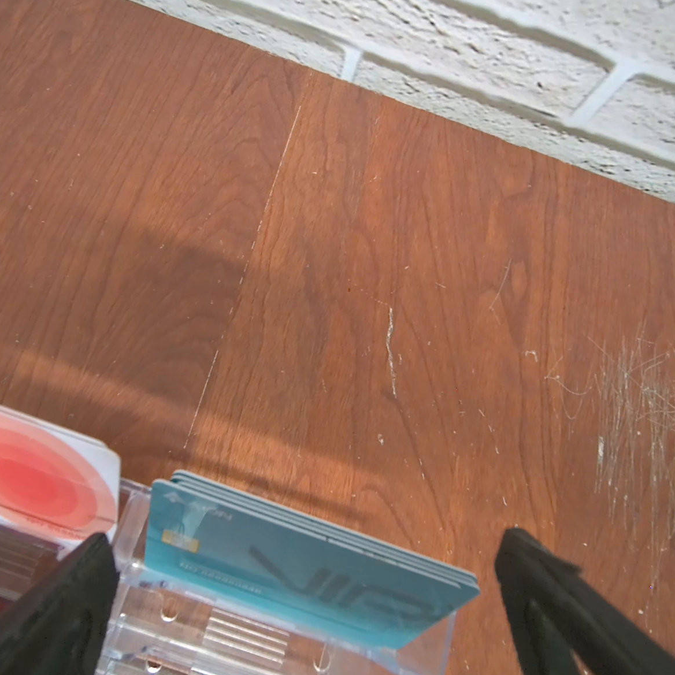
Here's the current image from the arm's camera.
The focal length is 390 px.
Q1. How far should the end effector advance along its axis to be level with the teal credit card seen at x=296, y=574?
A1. approximately 1.0 cm

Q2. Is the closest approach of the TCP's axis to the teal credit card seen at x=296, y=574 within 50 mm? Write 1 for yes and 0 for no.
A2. 1

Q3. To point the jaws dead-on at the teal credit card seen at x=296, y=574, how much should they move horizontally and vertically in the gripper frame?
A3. left 0.2 cm, down 2.2 cm

